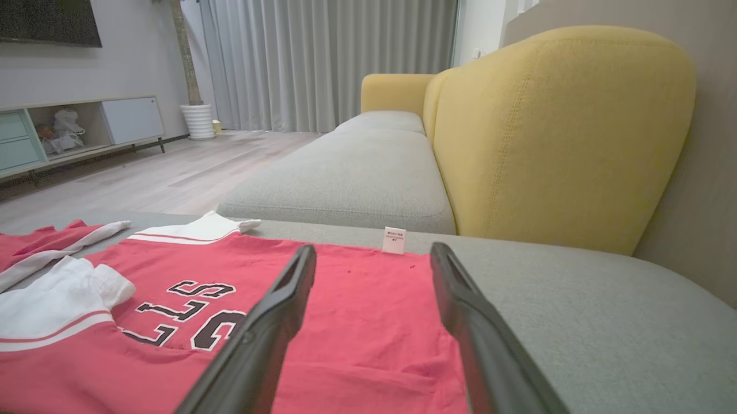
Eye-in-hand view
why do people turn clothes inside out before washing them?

it helps protect the colors and prints on the outside from fading and rubbing.

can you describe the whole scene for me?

a gripper is reaching over a red and white jersey with black lettering, laid out on a grey sofa seat. the sofa has a yellow backrest and stretches away toward a grey curtain. on the left there's a low cabinet, a potted plant with a thick trunk and a dark screen on the wall.

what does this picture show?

a living room seen from a gripper's view, with red and white clothing spread on a grey and yellow sofa.

For the spot at (268, 171) and the spot at (186, 110), which is farther from the camera?

the spot at (186, 110)

How far does the cloth at (357, 305) lie from the point of view of this shot?

about 10.5 inches

which of the spot at (531, 218) and the spot at (269, 140) does the camera see from farther away

the spot at (269, 140)

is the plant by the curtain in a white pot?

yes, it's in a white pot

